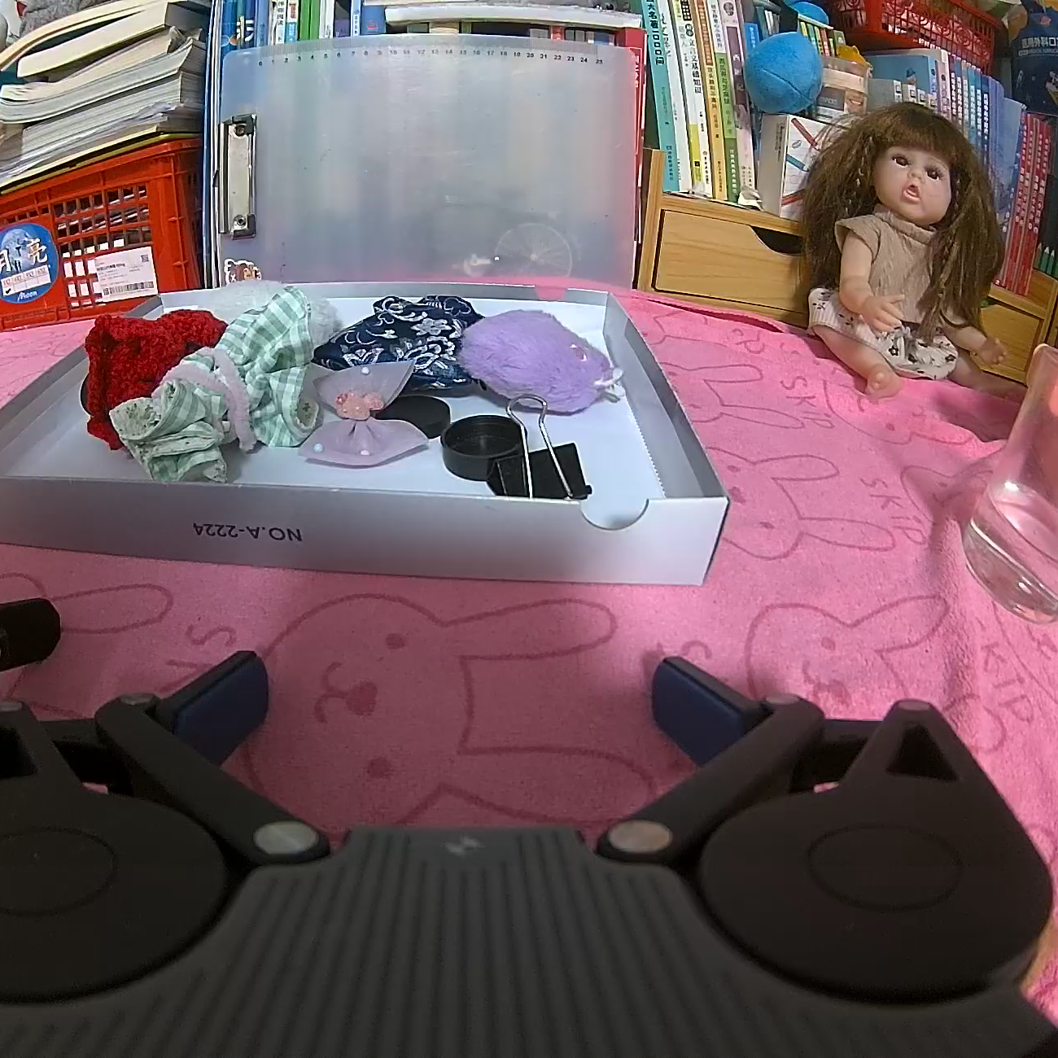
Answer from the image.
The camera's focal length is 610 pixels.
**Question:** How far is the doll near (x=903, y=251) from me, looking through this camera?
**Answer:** Estimated at 34.3cm.

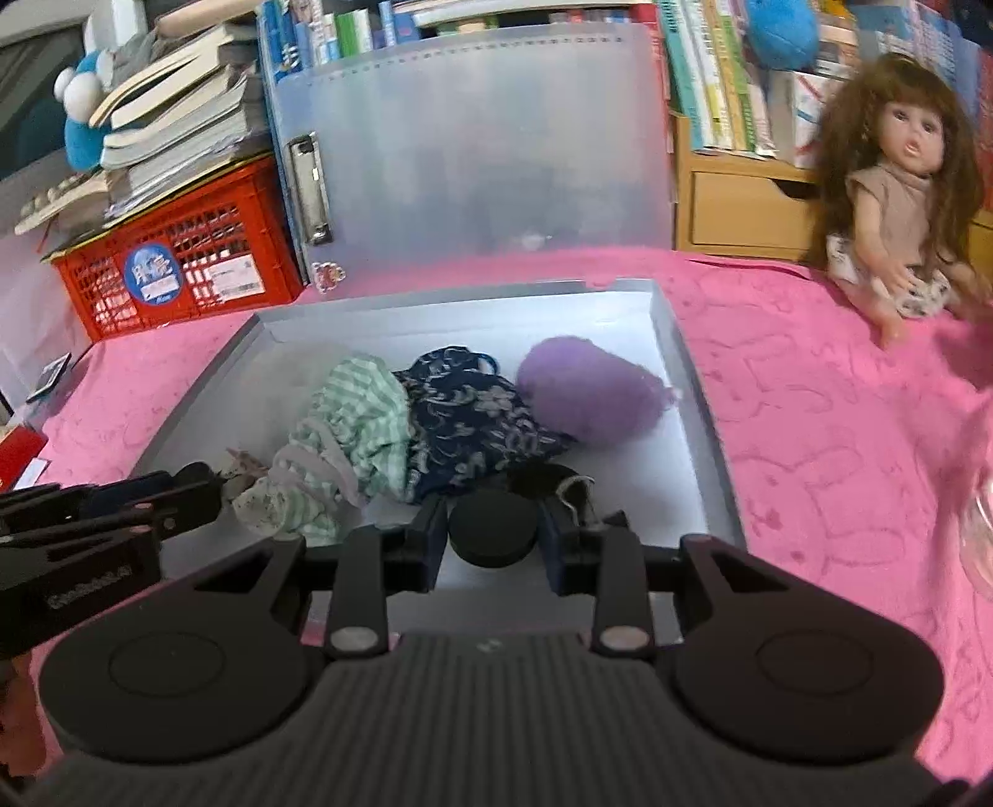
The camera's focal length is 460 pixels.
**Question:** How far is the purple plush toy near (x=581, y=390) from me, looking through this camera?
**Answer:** Estimated at 20.3cm.

